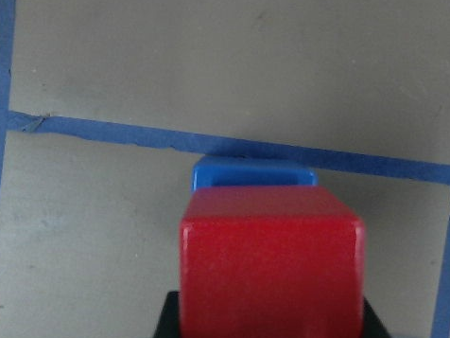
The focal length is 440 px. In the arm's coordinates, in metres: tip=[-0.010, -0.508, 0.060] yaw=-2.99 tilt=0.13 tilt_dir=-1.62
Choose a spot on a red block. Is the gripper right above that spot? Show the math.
Red block: pixel (270, 277)
Where the gripper would land: (262, 312)
Offset right in the image ≈ -0.001 m
Offset up in the image ≈ 0.024 m
Image right, in the arm's axes = (cos(yaw), sin(yaw)) = (cos(-2.99), sin(-2.99)) = (-0.989, -0.151)
Image up, in the arm's axes = (-sin(yaw), cos(yaw)) = (0.151, -0.989)
Move = offset right × image right + offset up × image up = -0.001 × (-0.989, -0.151) + 0.024 × (0.151, -0.989) = (0.005, -0.024) m
Target = tip + move = (-0.010, -0.508) + (0.005, -0.024) = (-0.005, -0.532) m
Length of the move = √(0.005² + (-0.024)²) = 0.025 m
Lined up (within 0.02 m)? 0.025 ≥ 0.02, so no
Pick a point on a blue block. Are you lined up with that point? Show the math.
Blue block: pixel (252, 173)
Where the gripper would land: (262, 312)
Offset right in the image ≈ -0.001 m
Offset up in the image ≈ 0.050 m
Image right, in the arm's axes = (cos(yaw), sin(yaw)) = (cos(-2.99), sin(-2.99)) = (-0.989, -0.151)
Image up, in the arm's axes = (-sin(yaw), cos(yaw)) = (0.151, -0.989)
Move = offset right × image right + offset up × image up = -0.001 × (-0.989, -0.151) + 0.050 × (0.151, -0.989) = (0.009, -0.049) m
Target = tip + move = (-0.010, -0.508) + (0.009, -0.049) = (-0.001, -0.557) m
Length of the move = √(0.009² + (-0.049)²) = 0.050 m
Lined up (within 0.02 m)? 0.050 ≥ 0.02, so no
